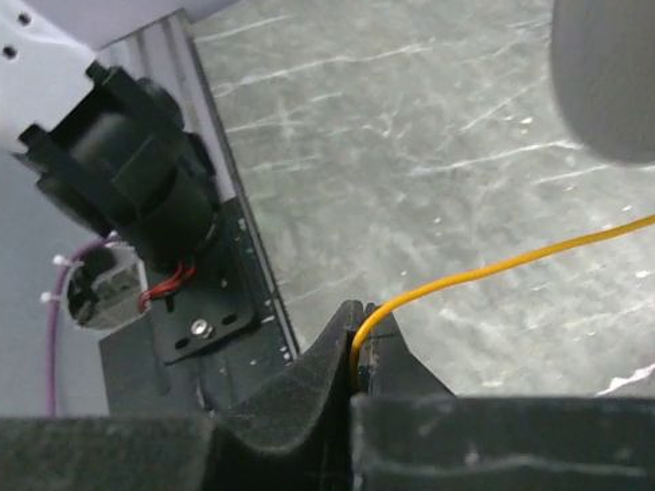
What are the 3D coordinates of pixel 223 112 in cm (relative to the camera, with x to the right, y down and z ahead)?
(-9.0, -11.7, 52.6)

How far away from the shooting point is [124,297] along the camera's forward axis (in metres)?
0.445

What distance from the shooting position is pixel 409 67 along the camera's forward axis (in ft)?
1.569

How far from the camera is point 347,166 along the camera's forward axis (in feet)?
1.462

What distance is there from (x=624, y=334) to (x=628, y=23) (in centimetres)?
22.7

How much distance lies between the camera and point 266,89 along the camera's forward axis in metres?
0.523

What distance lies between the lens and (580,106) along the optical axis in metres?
0.149

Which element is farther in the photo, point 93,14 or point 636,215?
point 93,14

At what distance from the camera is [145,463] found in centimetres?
3.5

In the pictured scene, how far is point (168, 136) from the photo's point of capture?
1.154 feet

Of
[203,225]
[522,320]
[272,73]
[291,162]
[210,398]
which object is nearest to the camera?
[522,320]

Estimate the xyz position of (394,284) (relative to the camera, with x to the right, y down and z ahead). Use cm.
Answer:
(4.5, 2.5, 37.9)

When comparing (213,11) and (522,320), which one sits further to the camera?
(213,11)

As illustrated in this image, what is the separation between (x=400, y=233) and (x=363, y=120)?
115mm

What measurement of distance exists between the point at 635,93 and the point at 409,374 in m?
0.110

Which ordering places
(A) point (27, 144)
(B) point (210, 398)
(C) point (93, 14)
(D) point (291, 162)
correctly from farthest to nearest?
(C) point (93, 14)
(D) point (291, 162)
(B) point (210, 398)
(A) point (27, 144)

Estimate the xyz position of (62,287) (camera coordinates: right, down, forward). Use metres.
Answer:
(-0.201, 0.032, 0.470)

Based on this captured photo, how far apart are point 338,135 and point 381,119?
3.6 centimetres

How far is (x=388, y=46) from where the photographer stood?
1.640ft

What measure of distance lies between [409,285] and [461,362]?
0.206 ft

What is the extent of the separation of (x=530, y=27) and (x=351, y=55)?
0.501 ft

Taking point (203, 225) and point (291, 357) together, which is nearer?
point (291, 357)

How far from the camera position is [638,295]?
0.320 meters
